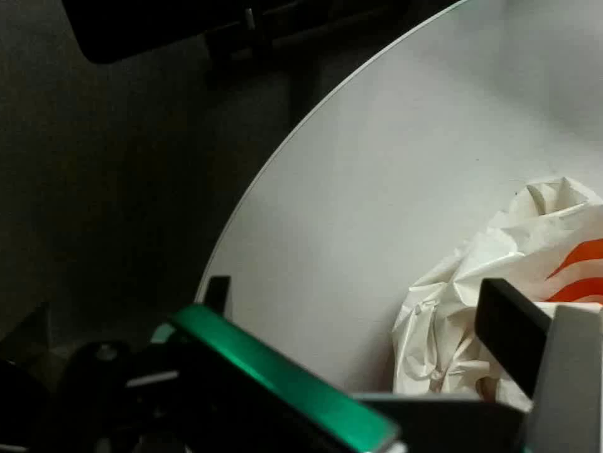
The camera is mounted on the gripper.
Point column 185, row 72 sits 141 cm from the camera.
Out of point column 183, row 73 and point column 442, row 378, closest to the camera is point column 442, row 378.
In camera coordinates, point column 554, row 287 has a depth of 41 cm.
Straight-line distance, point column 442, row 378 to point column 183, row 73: 129 cm.
